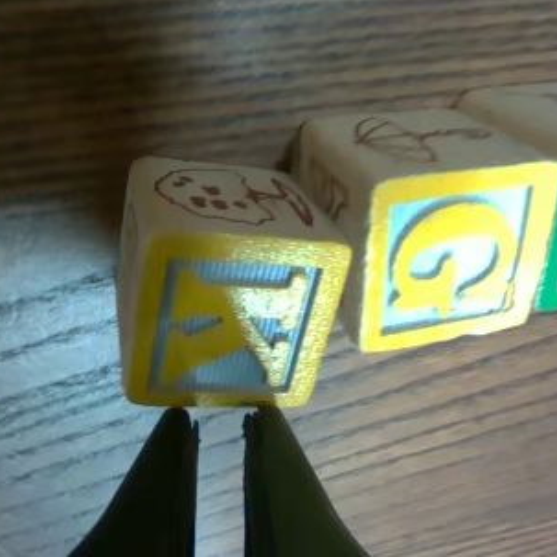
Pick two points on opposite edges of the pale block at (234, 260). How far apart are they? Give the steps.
Physical size ≈ 3.9 cm
Edges: (220, 406), (244, 168)
Apparent size = √((244 − 220)² + (406 − 168)²) = 239 px
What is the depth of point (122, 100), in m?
0.100
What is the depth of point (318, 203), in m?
0.101
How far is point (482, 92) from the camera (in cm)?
10.9
